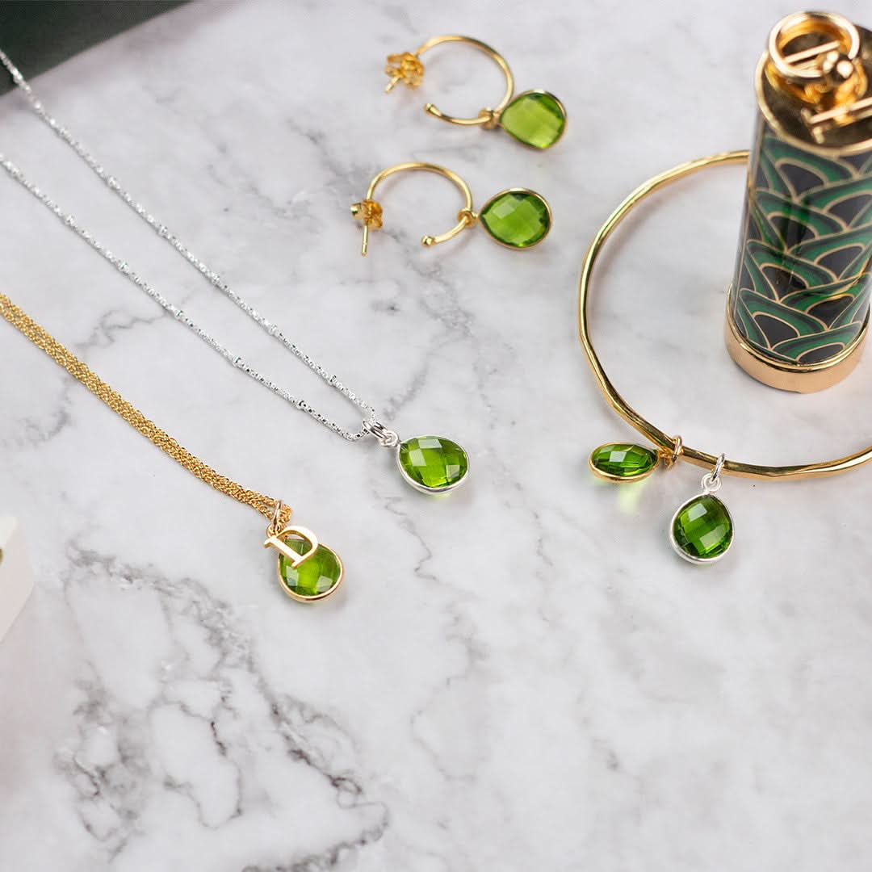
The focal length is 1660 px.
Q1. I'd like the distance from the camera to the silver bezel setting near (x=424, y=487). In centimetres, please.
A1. 26.3 cm.

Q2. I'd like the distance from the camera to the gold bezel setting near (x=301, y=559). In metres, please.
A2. 0.258 m.

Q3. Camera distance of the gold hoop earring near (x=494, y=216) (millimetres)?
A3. 284 mm.

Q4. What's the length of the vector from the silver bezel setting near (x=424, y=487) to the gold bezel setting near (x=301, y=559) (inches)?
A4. 0.9 in.

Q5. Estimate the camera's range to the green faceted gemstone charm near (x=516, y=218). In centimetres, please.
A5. 28.3 cm.

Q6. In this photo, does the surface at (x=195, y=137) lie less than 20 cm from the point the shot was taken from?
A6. No.

